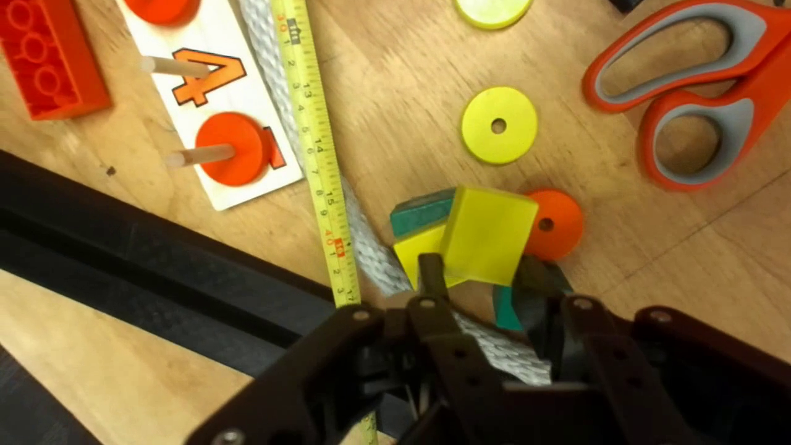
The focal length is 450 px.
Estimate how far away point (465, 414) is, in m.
0.078
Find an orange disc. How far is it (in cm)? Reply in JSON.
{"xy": [232, 128], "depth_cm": 22.3}
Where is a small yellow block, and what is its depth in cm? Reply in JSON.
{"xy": [492, 214], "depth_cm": 16.3}
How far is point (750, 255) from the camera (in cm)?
22.6
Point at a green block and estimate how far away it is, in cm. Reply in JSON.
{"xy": [424, 211], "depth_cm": 21.2}
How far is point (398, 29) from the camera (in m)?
0.223
